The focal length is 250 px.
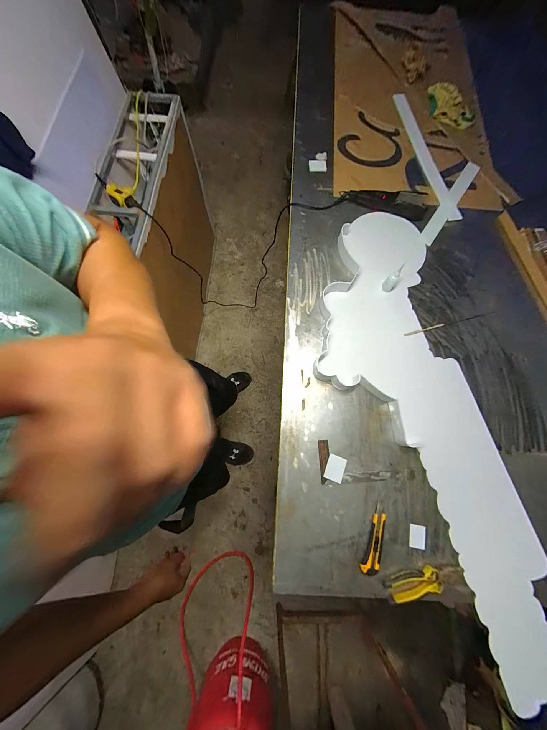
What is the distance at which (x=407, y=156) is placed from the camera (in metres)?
1.070

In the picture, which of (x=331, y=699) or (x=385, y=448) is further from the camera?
(x=331, y=699)

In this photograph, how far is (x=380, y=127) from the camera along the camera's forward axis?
1077 mm

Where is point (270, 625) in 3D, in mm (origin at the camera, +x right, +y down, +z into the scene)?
(-16, 1255, 1195)

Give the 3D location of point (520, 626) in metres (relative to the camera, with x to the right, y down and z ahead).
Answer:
(0.581, 0.613, 0.582)

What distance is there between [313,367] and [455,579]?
24.31 inches

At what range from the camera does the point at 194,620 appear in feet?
3.937

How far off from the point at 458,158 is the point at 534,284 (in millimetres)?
678

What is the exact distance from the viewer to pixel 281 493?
0.656 metres

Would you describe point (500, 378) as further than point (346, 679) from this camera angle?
No

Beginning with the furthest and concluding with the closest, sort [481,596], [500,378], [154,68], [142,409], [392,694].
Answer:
1. [154,68]
2. [392,694]
3. [500,378]
4. [481,596]
5. [142,409]

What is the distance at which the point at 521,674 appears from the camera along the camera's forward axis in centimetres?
56.0

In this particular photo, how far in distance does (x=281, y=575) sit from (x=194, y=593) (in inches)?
39.92

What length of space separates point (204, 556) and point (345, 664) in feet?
2.657

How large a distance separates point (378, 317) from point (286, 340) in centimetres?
31.7

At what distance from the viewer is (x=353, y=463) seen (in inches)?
26.62

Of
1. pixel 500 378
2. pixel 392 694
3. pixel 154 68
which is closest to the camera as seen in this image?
pixel 500 378

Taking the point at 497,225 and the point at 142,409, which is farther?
the point at 497,225

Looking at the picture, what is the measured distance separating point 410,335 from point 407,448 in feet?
1.158

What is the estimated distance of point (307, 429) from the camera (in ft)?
2.301

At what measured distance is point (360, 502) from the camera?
65.0 cm

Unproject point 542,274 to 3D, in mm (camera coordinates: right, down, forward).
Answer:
(931, -312, 858)

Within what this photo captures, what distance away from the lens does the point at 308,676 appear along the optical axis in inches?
44.64
